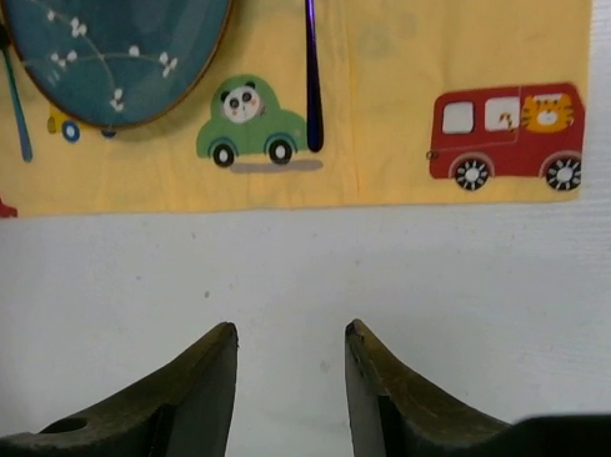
Horizontally, the plate @ (114, 39) is offset from the gripper to the left.
The gap between the jaw tips and the purple spoon @ (314, 88) is about 0.210 m.
In the pointing direction, the distance still to close between the jaws and the plate @ (114, 39) is 0.278 m.
